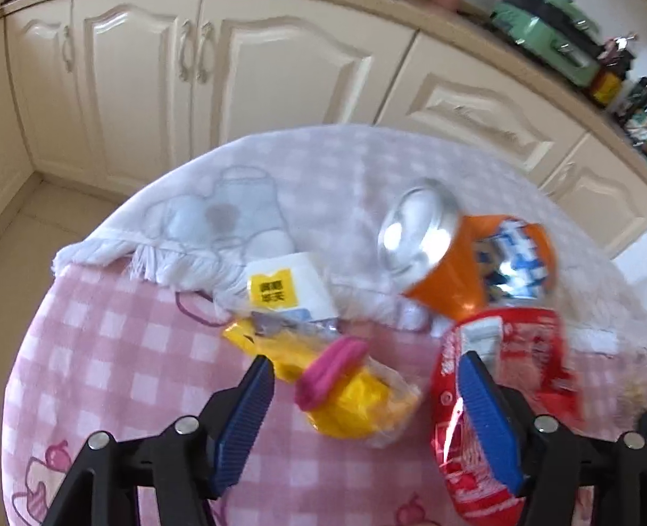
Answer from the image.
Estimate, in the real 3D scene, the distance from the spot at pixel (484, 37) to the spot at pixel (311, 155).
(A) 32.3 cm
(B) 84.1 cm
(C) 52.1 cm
(C)
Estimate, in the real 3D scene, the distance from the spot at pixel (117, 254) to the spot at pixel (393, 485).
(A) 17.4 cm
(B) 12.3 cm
(A)
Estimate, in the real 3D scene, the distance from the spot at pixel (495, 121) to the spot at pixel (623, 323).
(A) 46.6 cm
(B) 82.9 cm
(A)
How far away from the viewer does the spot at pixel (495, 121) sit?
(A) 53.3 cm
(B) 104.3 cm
(A)
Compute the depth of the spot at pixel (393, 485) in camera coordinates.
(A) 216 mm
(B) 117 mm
(B)
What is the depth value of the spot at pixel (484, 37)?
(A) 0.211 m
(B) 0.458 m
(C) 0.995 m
(B)
